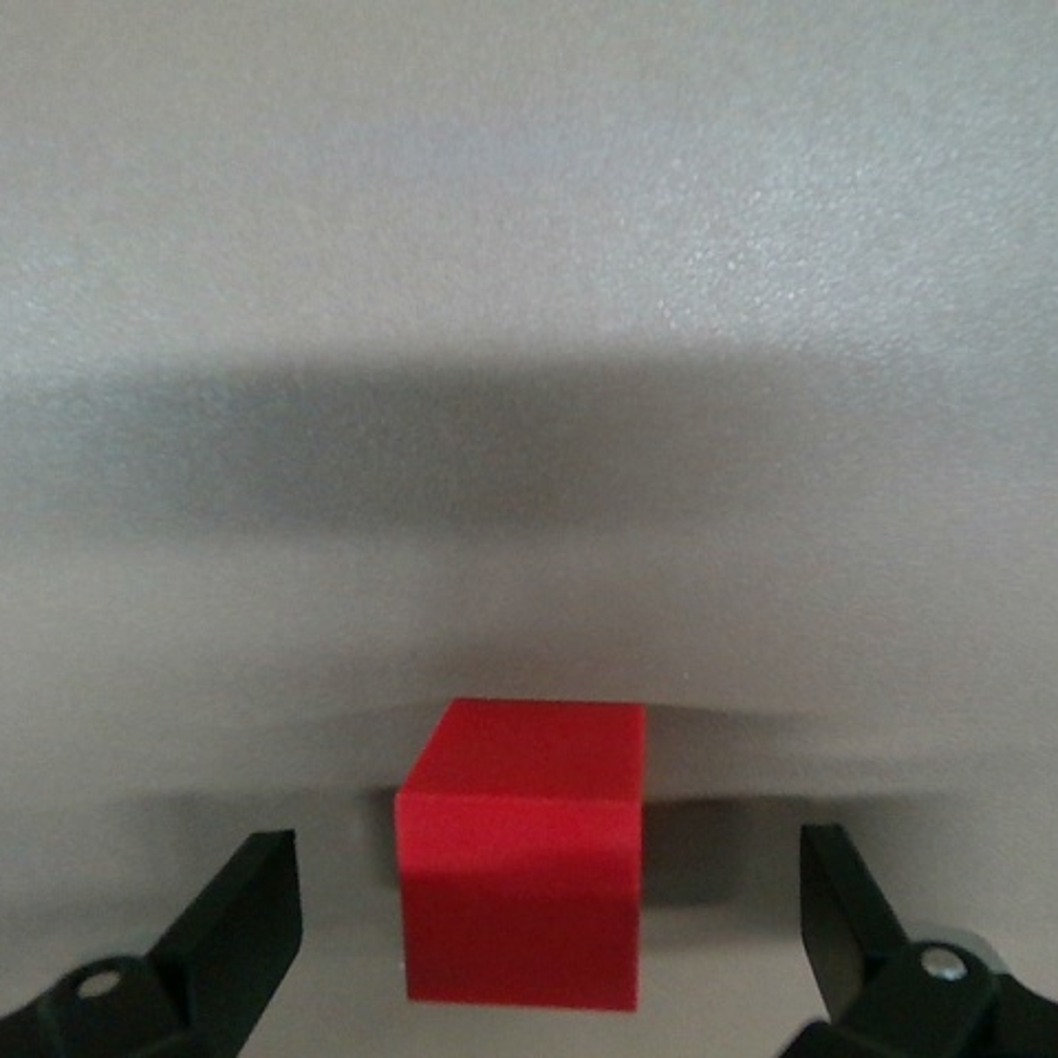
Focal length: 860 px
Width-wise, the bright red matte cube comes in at 0.035 m.
